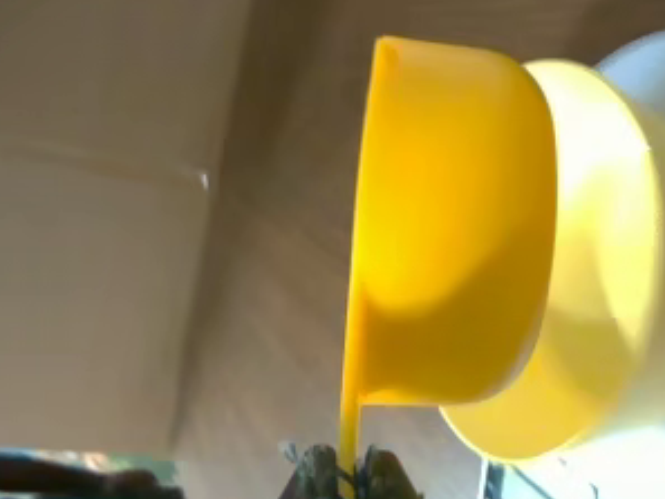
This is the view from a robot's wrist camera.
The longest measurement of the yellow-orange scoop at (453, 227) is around 56 millimetres.
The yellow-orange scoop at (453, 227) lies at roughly 101 millimetres from the camera.
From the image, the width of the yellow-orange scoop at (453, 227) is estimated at 28 millimetres.
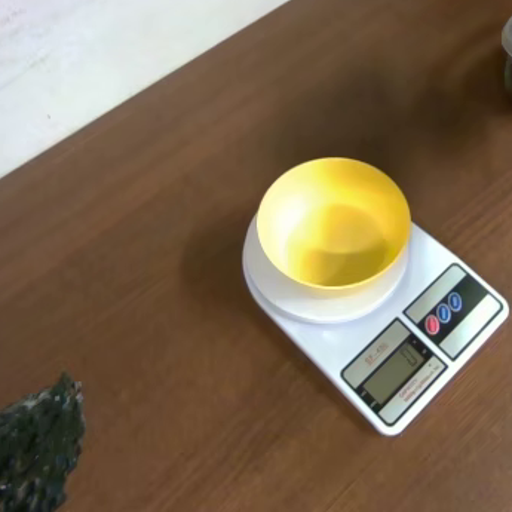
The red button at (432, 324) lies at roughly 395 millimetres from the camera.
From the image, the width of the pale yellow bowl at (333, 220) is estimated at 119 millimetres.
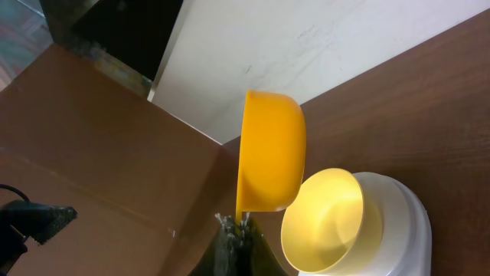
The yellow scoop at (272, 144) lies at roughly 105 millimetres from the camera.
